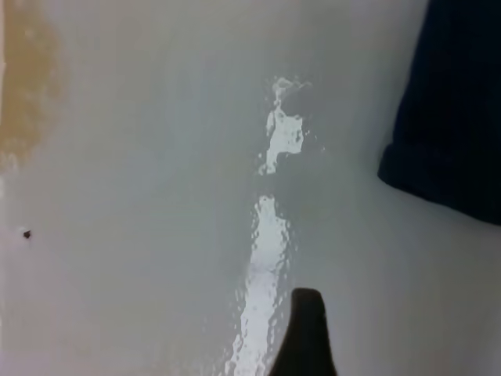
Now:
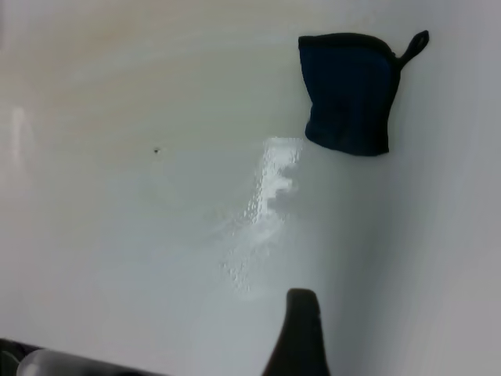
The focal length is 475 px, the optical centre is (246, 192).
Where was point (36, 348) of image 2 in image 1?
out of view
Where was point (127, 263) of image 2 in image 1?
out of view
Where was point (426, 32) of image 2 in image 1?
out of view
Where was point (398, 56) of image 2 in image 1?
out of view
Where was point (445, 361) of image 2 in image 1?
out of view
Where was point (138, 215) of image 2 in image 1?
[13, 357]
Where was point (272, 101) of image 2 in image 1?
[281, 116]
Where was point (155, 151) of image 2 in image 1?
[32, 229]
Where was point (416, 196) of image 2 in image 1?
out of view
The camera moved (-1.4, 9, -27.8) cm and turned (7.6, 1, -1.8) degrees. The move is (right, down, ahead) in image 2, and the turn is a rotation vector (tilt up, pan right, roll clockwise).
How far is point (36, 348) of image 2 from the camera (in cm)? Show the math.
Same point in image 1: out of view, so can't triangulate
Depth ~ 52.9 cm
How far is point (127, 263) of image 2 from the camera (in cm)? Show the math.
Same point in image 1: out of view, so can't triangulate
Depth ~ 51.8 cm
